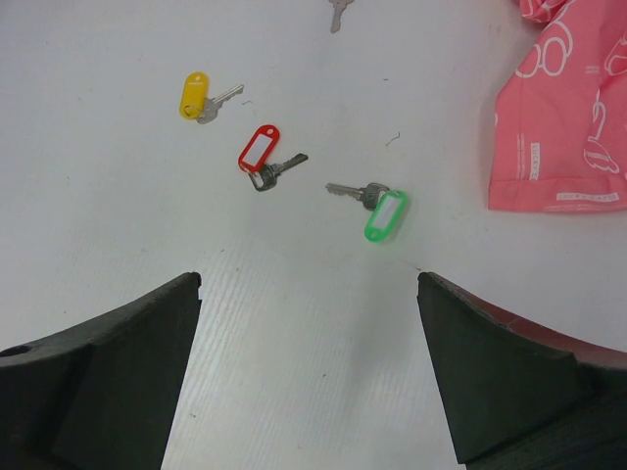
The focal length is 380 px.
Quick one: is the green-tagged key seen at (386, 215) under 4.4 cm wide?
Yep.
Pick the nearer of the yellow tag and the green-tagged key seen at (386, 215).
green-tagged key
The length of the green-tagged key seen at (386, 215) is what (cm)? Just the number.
4.8
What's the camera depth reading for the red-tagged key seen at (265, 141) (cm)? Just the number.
33.3
